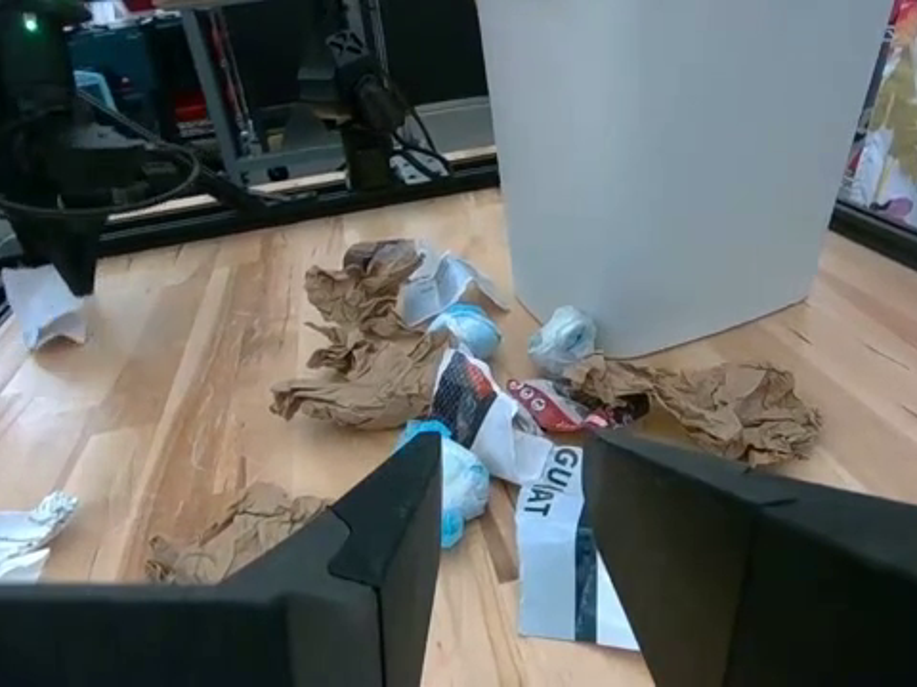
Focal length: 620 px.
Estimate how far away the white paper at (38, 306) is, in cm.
51.5
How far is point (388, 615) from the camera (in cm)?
5.9
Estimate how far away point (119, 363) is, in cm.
46.7
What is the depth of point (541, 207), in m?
0.392
